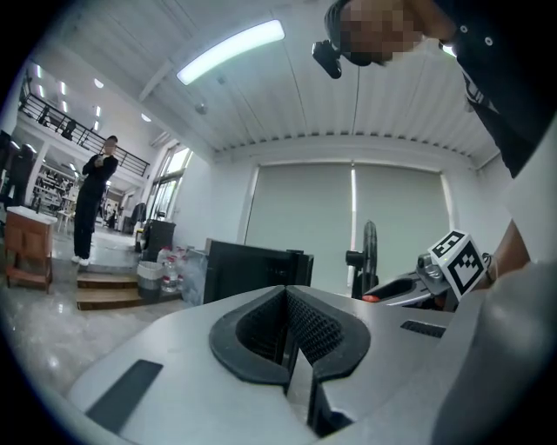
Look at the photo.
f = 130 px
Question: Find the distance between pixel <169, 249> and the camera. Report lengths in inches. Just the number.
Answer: 71.4

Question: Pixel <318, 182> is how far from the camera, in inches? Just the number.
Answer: 80.9

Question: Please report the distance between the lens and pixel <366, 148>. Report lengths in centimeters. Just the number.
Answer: 167.8

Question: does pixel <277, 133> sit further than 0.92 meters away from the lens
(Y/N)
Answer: Y

